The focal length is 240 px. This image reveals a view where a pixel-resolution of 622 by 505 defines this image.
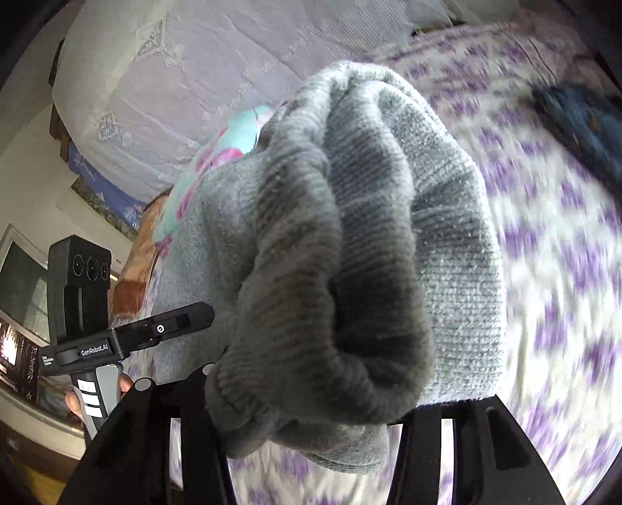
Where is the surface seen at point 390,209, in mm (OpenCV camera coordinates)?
(21, -15, 61)

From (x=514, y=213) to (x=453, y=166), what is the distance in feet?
0.744

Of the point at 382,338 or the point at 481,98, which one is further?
the point at 481,98

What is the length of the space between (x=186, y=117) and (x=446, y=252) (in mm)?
952

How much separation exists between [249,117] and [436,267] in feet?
2.425

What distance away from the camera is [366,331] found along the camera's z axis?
0.202ft

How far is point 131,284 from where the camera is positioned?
2.100 feet

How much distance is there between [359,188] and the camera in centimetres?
7.0

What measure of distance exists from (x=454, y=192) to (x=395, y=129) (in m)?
0.030

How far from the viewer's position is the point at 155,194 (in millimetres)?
1042

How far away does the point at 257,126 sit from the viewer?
57.7 cm

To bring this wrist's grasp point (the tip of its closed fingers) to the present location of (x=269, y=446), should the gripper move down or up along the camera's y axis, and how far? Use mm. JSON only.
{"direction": "down", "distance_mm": 175}

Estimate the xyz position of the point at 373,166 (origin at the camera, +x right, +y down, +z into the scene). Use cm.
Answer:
(1.8, -3.0, 6.7)

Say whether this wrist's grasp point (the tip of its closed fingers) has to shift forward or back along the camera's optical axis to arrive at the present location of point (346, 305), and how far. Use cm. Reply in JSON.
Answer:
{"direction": "back", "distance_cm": 6.3}

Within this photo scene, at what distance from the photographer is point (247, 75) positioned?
54.2 cm

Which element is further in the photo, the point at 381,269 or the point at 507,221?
the point at 507,221

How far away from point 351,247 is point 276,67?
2.427 feet

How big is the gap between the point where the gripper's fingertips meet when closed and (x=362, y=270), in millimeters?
75

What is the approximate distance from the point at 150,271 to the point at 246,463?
712 mm

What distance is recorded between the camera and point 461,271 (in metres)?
0.062

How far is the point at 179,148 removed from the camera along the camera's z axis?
79.5 centimetres

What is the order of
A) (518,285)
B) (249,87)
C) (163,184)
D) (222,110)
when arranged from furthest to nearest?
(163,184), (222,110), (249,87), (518,285)

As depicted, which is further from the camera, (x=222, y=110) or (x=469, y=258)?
(x=222, y=110)

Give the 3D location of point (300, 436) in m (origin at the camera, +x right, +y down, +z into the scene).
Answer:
(-0.004, 0.057, 0.065)

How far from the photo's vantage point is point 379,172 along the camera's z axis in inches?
2.59

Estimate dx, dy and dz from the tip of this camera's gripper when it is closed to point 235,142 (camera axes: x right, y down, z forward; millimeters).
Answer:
(-205, -360, 422)

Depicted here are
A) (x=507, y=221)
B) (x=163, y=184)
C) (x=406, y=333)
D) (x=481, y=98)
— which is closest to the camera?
(x=406, y=333)
